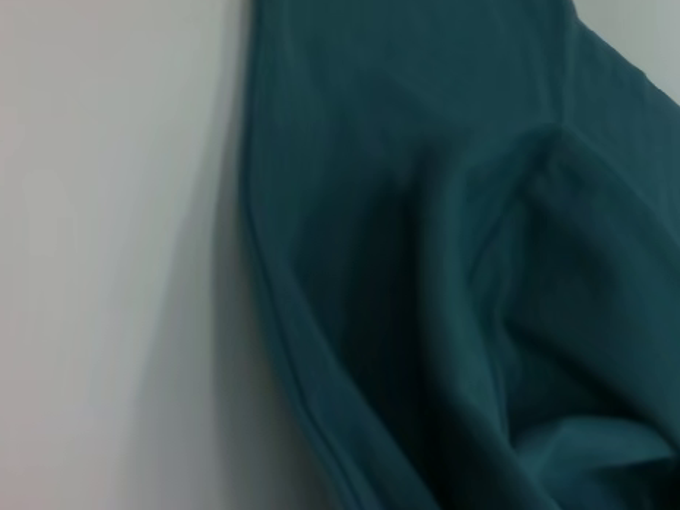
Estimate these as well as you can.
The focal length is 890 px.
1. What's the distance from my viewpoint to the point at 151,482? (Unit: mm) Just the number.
205
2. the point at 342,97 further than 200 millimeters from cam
Yes
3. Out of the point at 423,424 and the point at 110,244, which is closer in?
point at 110,244
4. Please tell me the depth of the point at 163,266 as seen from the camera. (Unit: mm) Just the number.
233
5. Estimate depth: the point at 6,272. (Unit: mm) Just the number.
204
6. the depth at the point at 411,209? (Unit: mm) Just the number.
312
